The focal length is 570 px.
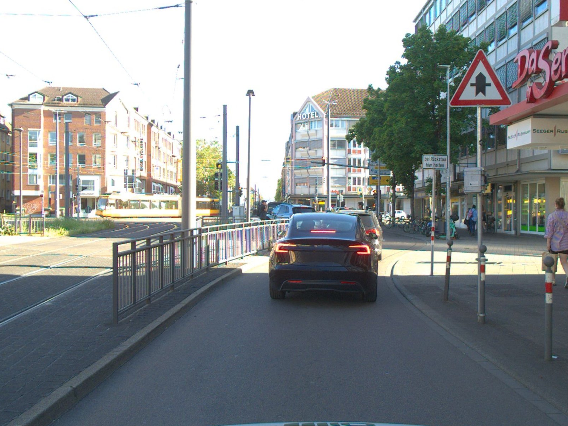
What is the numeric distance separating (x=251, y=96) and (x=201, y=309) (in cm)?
930

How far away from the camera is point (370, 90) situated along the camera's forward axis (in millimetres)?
47278

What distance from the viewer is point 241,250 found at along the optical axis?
1521 centimetres

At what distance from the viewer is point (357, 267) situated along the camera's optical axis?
8961mm

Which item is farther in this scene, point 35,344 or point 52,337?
point 52,337

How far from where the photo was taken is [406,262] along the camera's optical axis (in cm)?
1629

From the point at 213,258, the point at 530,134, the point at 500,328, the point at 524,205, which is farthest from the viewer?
the point at 524,205

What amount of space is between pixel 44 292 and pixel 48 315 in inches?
90.4

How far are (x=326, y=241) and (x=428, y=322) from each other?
6.51ft

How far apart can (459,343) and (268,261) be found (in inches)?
364

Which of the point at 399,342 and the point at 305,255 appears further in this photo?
the point at 305,255

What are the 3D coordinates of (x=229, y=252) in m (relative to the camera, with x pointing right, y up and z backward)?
(-1.34, -0.94, -14.24)

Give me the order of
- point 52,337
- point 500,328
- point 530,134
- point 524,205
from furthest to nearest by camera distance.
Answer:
point 524,205, point 530,134, point 500,328, point 52,337

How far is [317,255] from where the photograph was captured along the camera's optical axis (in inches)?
355

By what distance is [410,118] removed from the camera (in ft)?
104

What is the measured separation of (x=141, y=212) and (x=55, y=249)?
202 ft

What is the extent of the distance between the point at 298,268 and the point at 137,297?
8.40 feet

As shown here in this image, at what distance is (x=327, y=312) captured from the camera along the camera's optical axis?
8.62 m

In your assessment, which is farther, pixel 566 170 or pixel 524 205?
pixel 524 205

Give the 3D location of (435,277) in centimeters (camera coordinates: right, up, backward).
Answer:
(332, -136, -1253)

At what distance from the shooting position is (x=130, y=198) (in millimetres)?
78033

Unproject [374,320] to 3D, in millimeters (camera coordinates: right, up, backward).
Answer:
(1269, -1438, -8016)

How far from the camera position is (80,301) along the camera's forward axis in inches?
347
